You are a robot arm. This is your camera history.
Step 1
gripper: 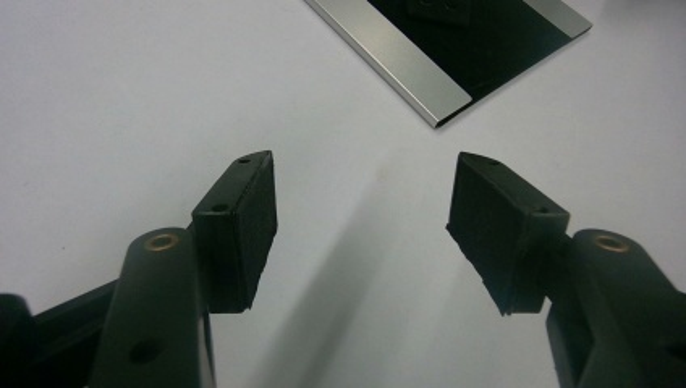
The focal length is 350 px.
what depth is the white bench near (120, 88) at 0.175 meters
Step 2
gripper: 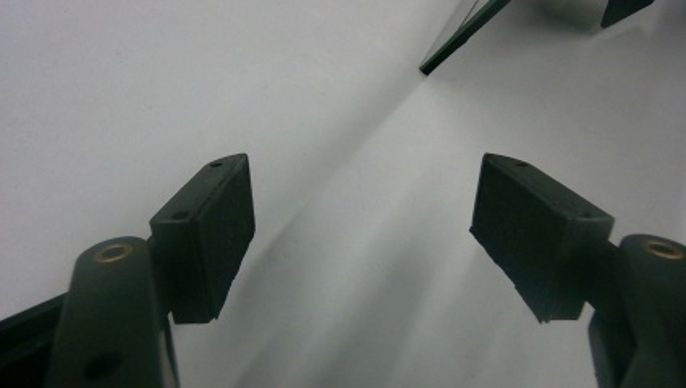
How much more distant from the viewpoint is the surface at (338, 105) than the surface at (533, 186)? 0.070 meters
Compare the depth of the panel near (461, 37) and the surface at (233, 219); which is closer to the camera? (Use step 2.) the surface at (233, 219)
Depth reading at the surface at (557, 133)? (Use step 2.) 0.166 meters
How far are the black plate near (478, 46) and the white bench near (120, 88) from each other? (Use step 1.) 0.208 meters
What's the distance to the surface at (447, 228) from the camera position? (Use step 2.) 0.131 meters
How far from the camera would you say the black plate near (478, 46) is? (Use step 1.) 0.224 meters
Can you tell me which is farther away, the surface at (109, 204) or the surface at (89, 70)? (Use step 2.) the surface at (89, 70)
